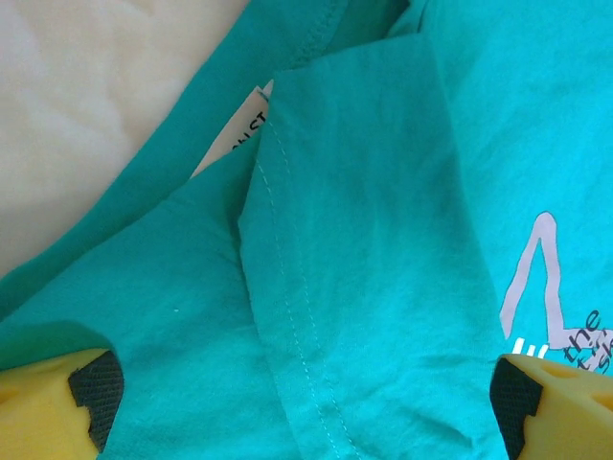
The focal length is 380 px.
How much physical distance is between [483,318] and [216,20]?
14.4 cm

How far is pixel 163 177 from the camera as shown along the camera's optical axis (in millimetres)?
91

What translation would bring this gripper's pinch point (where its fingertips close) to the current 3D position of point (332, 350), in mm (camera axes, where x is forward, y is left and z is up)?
(30, -10, -4)

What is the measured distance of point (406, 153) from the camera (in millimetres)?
125

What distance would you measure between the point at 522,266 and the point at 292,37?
14.4cm

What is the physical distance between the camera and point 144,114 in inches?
3.51

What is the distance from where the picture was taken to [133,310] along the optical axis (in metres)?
0.09

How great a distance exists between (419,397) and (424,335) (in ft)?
0.09

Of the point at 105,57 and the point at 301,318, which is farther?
the point at 301,318

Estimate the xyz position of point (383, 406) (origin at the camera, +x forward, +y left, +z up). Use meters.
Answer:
(0.142, -0.031, -0.066)

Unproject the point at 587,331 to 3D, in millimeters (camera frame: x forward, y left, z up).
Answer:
(216, -167, -57)

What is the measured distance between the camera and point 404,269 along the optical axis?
5.21 inches

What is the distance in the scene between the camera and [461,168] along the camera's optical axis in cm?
14.1

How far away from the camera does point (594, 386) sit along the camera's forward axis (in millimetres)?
73

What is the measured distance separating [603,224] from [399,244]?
14.6 centimetres

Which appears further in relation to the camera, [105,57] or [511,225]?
[511,225]

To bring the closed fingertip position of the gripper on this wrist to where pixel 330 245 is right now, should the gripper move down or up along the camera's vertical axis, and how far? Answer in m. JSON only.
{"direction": "up", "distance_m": 0.030}

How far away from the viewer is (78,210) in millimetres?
86

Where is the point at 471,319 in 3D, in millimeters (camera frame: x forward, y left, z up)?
(151, -69, -35)

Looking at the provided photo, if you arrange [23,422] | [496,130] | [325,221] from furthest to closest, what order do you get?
[496,130]
[325,221]
[23,422]

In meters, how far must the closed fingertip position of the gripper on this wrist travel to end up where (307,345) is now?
0.03

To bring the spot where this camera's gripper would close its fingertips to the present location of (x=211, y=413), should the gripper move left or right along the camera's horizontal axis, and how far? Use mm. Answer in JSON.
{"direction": "left", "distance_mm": 27}

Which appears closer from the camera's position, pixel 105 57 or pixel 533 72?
pixel 105 57

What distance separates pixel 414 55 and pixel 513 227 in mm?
90

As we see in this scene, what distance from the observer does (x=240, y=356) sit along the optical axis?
110mm

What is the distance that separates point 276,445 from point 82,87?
11.7 cm

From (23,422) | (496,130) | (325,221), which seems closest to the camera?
(23,422)
